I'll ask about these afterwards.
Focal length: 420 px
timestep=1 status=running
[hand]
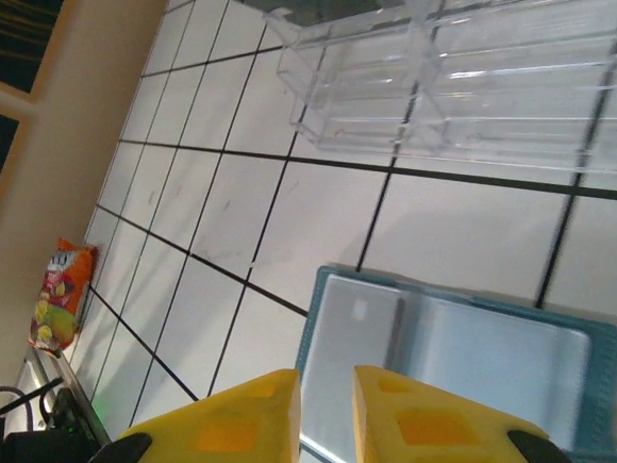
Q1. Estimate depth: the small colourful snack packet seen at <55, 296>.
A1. ~52.9 cm.

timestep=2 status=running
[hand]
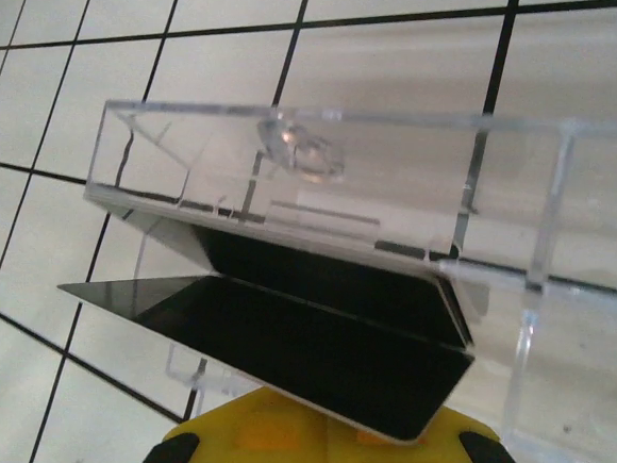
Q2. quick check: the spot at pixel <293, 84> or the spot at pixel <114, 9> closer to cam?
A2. The spot at pixel <293, 84>.

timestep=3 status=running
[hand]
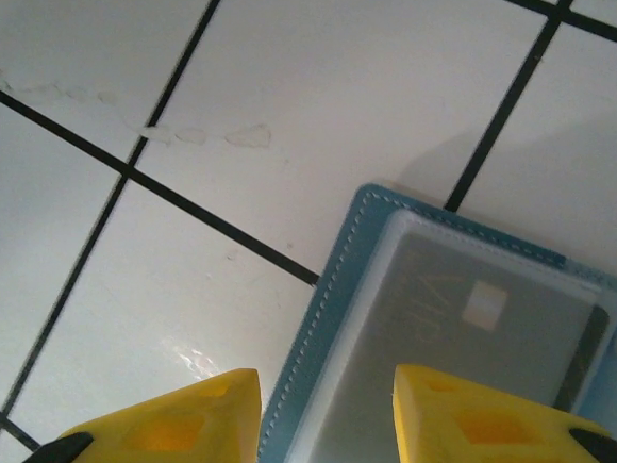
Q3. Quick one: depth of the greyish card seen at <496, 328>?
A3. ~10.6 cm.

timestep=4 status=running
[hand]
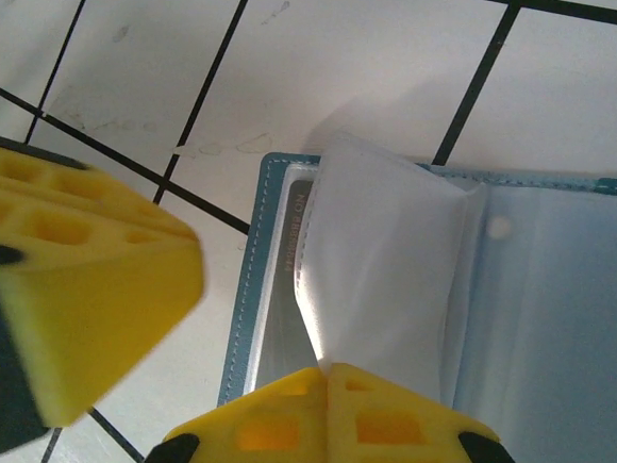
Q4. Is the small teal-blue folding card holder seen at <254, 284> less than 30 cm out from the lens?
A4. Yes.

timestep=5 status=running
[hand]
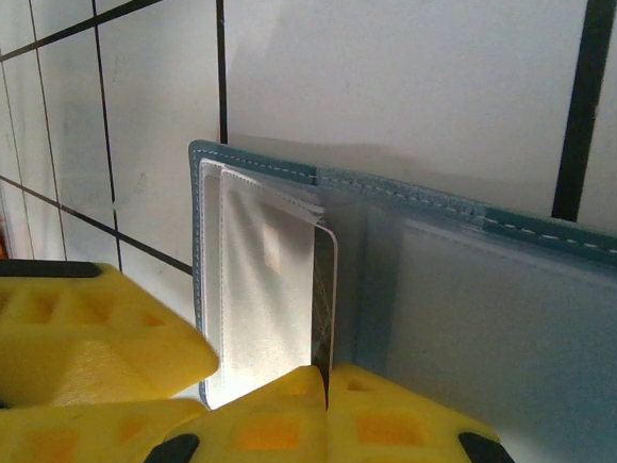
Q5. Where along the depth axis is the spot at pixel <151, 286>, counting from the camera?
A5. ~19.6 cm.

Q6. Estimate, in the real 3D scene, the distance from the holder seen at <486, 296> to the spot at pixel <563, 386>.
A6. ~1.9 cm.

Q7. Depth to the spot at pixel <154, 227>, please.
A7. ~18.3 cm.

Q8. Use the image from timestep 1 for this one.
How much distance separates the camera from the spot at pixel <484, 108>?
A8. ~21.5 cm.

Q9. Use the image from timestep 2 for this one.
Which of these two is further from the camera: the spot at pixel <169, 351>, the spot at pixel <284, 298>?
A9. The spot at pixel <169, 351>.

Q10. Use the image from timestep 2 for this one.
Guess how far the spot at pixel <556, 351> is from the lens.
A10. ~13.0 cm.

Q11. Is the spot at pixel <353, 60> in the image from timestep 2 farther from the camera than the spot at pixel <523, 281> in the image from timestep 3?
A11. Yes.

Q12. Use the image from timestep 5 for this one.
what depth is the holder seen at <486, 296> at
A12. ~7.8 cm.

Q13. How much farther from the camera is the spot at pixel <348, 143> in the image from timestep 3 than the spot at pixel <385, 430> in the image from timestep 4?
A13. 5.6 cm.

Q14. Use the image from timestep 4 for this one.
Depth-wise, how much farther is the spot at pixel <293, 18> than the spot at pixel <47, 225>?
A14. ~7.9 cm.

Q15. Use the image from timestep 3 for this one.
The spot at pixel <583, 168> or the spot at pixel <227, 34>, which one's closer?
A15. The spot at pixel <583, 168>.

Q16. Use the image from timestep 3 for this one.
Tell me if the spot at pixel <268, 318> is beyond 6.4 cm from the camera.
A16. Yes.

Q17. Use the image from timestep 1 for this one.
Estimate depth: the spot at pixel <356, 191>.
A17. ~26.4 cm.

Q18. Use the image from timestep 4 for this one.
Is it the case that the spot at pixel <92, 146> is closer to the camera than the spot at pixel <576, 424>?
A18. No.

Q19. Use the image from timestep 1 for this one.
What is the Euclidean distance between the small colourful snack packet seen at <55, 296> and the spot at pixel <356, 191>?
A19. ~45.0 cm.

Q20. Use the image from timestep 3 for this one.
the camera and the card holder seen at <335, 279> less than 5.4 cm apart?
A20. No.

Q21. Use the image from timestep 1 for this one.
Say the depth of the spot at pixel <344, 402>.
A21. ~21.9 cm.

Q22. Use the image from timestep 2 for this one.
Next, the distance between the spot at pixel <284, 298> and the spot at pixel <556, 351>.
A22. ~8.8 cm.

